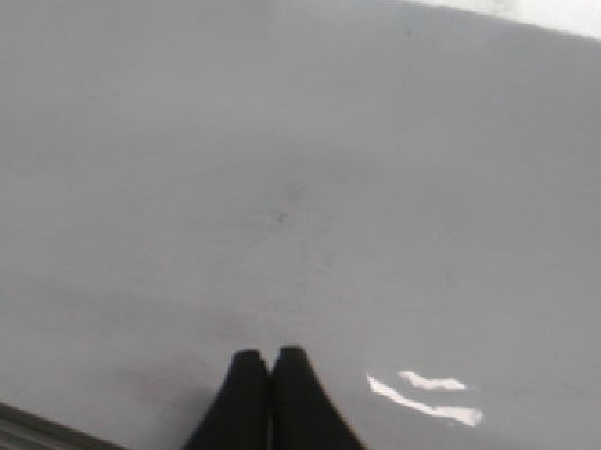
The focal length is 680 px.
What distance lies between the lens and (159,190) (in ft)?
0.55

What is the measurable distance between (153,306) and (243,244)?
0.087 feet

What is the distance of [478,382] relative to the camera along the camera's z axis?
0.16 metres

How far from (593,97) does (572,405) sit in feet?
0.24

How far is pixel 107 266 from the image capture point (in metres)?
0.17

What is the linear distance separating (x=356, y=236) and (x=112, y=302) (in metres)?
0.06

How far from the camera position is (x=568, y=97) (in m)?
0.17

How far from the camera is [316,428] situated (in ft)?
0.28

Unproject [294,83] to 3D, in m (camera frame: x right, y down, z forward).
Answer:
(-0.002, -0.036, 0.172)

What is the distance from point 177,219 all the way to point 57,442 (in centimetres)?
5.8

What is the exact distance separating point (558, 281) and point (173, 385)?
9.5 centimetres

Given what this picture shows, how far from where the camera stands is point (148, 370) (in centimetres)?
15.9

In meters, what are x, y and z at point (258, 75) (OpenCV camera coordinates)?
(-0.011, -0.038, 0.172)

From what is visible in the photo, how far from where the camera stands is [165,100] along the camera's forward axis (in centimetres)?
17.2

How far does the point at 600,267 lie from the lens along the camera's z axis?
0.17 metres

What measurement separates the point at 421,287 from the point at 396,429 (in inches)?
1.32

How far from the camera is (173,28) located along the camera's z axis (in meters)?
0.17

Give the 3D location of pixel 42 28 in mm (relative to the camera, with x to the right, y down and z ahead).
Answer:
(-68, -51, 175)
